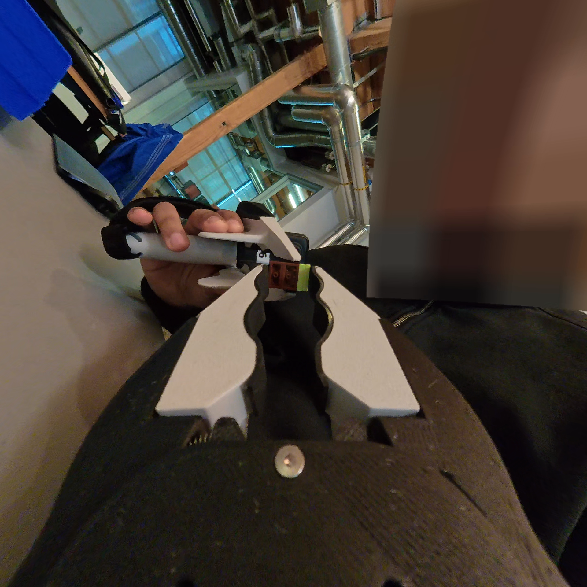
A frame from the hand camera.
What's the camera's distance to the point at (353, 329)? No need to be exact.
~9 centimeters.
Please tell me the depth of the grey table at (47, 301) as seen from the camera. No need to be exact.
~15 centimeters.
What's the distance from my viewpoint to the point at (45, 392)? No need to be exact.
~11 centimeters.
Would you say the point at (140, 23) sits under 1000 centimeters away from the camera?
Yes.
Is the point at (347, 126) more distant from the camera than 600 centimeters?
No.
